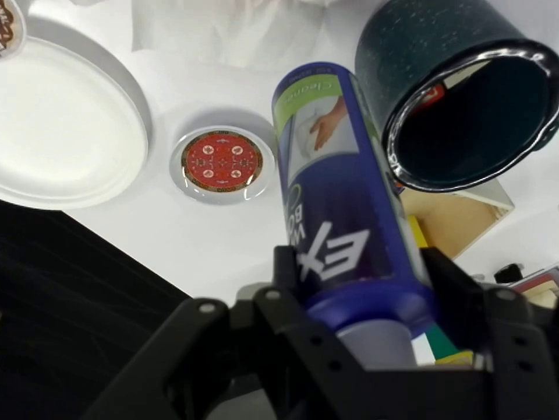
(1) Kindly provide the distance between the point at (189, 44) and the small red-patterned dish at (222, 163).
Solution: 10.5 cm
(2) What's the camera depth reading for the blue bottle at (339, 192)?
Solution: 15.8 cm
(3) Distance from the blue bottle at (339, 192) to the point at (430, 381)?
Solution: 8.0 cm
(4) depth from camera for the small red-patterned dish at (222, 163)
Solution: 34.7 cm
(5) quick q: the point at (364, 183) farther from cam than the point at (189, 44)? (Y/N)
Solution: N
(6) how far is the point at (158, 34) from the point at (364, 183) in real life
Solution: 17.0 cm
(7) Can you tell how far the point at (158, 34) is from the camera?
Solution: 25.5 cm
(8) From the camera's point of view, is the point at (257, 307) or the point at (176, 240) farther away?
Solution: the point at (176, 240)
